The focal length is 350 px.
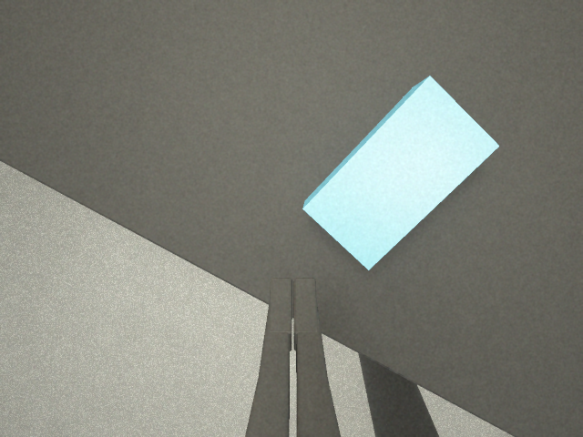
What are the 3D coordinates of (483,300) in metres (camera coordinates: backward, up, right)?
(-0.190, -0.045, 0.105)

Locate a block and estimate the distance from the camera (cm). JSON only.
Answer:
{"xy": [399, 172], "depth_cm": 15.4}

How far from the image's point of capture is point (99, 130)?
0.615 feet

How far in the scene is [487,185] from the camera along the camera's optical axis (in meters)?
0.18

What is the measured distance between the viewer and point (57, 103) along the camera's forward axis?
18.6 cm

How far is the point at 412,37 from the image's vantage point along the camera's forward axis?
168mm

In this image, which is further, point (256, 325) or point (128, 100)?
point (256, 325)

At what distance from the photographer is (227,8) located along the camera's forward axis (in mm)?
171

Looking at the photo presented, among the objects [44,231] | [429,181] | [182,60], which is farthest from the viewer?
[44,231]

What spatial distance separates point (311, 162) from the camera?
0.18 metres

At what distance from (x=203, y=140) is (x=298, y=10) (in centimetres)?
8.0

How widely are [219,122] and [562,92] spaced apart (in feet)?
0.56

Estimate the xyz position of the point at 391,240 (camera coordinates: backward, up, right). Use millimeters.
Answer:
(-161, -10, 46)

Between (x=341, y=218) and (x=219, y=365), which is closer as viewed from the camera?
(x=341, y=218)

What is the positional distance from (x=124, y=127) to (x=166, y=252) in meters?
0.76

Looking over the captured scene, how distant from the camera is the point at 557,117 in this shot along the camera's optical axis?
0.17 meters

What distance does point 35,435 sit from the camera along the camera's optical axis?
103.9cm

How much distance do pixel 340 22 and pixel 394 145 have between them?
0.07 metres
